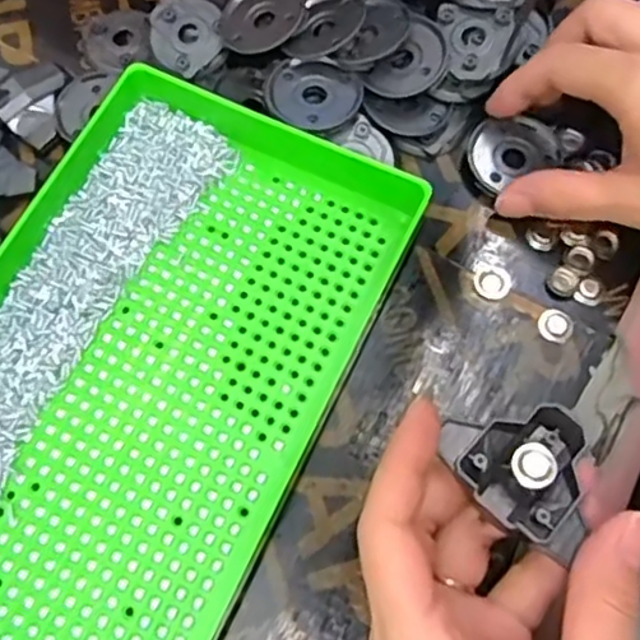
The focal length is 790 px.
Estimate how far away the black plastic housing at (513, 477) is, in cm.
26.6
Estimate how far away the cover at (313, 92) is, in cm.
35.9
